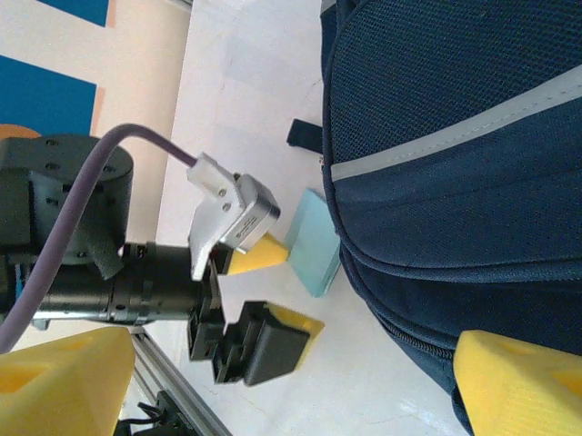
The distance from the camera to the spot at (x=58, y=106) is 63 cm.
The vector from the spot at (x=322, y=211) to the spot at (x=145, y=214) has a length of 52 cm.
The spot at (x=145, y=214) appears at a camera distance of 74 cm.
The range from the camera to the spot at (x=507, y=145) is 12 cm.
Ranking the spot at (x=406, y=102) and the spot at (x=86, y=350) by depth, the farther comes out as the spot at (x=406, y=102).
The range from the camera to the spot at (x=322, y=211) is 34 cm.
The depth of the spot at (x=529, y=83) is 12 cm.
